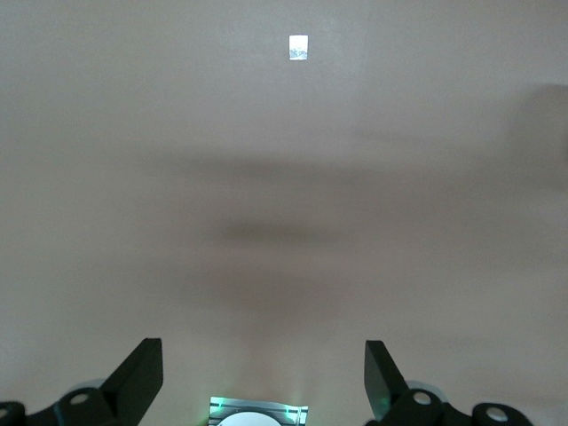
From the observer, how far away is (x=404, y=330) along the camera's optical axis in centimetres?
63.0

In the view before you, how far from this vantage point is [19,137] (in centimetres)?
51.6

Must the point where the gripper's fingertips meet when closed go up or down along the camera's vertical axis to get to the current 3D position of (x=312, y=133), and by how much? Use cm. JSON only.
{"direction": "up", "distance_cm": 18.6}

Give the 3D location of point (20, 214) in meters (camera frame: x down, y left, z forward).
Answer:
(-0.004, 0.436, 0.559)

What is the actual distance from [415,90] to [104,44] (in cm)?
44.1

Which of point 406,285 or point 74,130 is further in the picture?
point 406,285

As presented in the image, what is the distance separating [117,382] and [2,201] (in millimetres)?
600

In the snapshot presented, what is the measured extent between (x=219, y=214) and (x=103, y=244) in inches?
8.19

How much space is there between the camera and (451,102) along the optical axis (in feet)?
1.615

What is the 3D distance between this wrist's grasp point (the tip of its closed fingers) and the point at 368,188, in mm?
413

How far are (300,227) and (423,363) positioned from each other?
37.0 centimetres

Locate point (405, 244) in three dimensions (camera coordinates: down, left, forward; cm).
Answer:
(4.6, -19.7, 57.0)

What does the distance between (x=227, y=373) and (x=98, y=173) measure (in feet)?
1.434

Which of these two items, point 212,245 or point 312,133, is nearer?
point 312,133

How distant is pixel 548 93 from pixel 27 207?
0.812 meters

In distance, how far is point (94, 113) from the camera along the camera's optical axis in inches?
19.84

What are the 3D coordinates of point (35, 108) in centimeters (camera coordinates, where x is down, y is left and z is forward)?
(-15.9, 37.1, 50.2)

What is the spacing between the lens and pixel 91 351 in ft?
2.153

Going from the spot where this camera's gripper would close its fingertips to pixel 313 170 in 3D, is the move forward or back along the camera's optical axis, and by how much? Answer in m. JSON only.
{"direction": "forward", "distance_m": 0.366}

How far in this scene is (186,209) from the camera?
0.553 metres

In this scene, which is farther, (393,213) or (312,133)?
(393,213)

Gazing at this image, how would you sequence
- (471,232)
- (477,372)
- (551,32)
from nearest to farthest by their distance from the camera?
(551,32) → (471,232) → (477,372)

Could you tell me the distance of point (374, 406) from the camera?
5.20 inches

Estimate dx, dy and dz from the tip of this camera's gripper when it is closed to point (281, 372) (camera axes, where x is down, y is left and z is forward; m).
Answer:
(0.241, -0.001, 0.504)

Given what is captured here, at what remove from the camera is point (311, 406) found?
0.700 meters

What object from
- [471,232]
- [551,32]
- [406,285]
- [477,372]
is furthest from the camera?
[477,372]

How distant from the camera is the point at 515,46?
1.527 feet
